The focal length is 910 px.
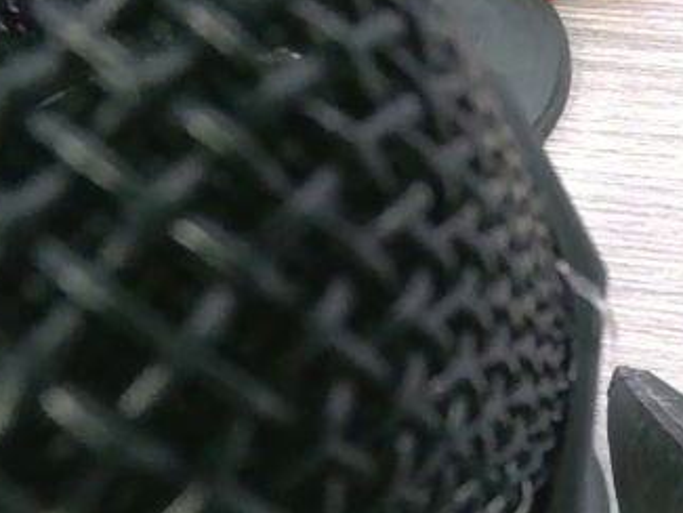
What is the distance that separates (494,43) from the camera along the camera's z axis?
1.302ft

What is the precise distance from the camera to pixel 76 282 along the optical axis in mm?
50

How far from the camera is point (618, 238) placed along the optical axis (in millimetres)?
367

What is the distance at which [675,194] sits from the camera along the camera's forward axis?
14.37 inches

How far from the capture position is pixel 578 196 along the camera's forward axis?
0.379m

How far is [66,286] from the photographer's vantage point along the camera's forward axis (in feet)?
0.164
